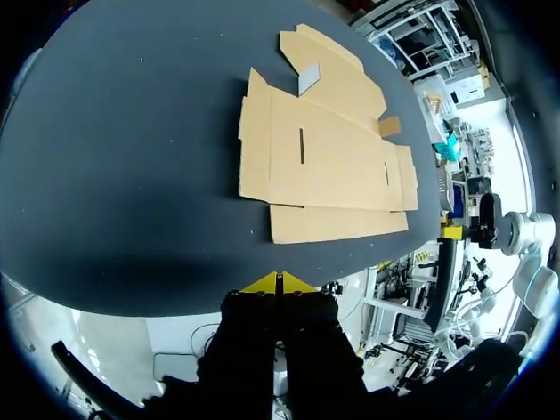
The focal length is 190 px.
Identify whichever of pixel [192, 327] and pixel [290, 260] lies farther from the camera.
pixel [192, 327]
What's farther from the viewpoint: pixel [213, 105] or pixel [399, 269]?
pixel [399, 269]
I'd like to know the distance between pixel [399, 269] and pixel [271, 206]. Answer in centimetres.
roughly 203.7 cm
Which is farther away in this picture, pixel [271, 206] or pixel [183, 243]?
pixel [271, 206]
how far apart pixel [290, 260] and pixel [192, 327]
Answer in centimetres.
roughly 80.3 cm
